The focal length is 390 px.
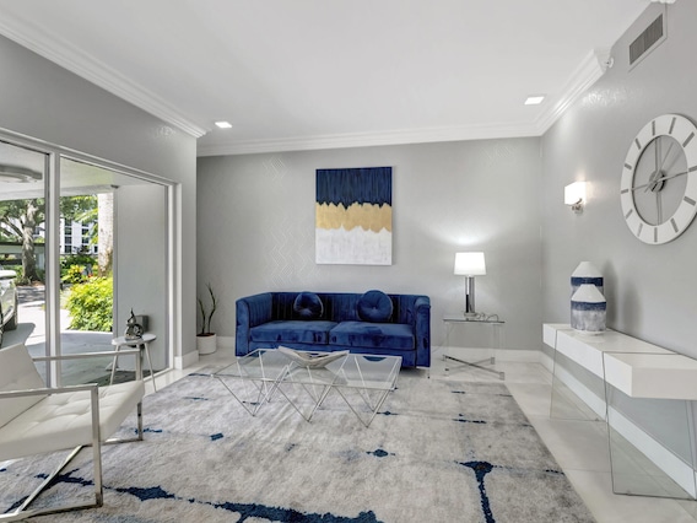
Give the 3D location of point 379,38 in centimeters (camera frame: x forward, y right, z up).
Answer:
(282, 23, 160)

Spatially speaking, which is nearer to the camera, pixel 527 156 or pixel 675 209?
pixel 675 209

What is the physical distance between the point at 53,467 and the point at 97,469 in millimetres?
643

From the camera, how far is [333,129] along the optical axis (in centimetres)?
472

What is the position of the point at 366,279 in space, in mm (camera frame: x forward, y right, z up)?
(4967, 227, -226)

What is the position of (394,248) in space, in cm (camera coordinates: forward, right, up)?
(489, 58, 16)

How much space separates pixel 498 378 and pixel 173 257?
3678mm

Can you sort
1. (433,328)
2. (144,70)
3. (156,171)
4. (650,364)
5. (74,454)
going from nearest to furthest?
(650,364) < (74,454) < (144,70) < (156,171) < (433,328)

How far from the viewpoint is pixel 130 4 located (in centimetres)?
247

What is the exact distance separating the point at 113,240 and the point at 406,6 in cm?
315

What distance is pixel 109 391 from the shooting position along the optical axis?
242 cm

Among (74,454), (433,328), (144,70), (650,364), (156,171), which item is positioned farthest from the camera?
(433,328)

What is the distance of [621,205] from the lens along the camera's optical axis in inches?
108

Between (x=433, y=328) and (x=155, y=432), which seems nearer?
(x=155, y=432)

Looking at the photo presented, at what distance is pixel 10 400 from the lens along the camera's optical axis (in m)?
2.13

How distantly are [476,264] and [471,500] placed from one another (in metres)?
2.66

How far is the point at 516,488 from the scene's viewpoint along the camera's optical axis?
2.10 meters

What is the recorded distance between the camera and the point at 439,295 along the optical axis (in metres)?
4.77

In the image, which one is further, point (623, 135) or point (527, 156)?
point (527, 156)

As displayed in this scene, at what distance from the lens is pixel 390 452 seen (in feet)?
8.09

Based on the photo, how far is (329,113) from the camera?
4209mm

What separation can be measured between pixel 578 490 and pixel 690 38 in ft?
8.19

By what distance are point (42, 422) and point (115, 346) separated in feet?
5.77
